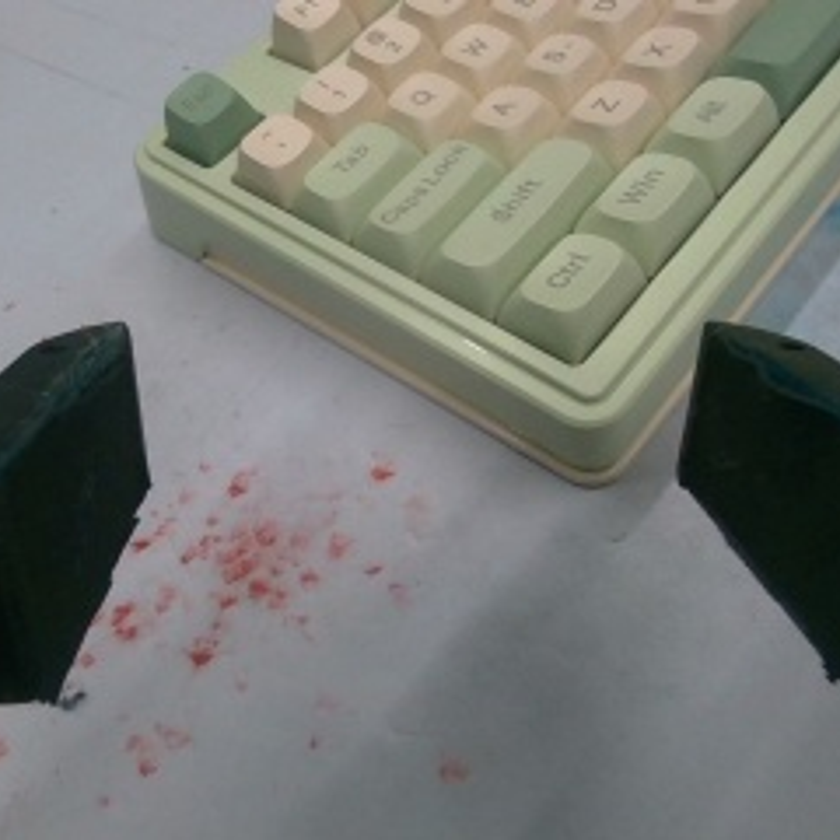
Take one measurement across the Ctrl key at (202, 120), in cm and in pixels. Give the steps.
Physical span ≈ 2.0 cm
Opposite edges: (174, 149), (233, 90)
Span in pixels = sqrt((233 - 174)^2 + (149 - 90)^2) = 83 px
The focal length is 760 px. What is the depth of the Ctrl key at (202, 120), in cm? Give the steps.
Depth = focal length * physical span / span in pixels = 760 * 2.0 / 83 = 18.3 cm
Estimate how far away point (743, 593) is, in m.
0.13
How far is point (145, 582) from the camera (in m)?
0.16
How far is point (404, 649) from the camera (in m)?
0.14
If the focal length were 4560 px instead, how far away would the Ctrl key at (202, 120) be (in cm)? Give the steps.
Depth = focal length * physical span / span in pixels = 4560 * 2.0 / 83 = 109.9 cm
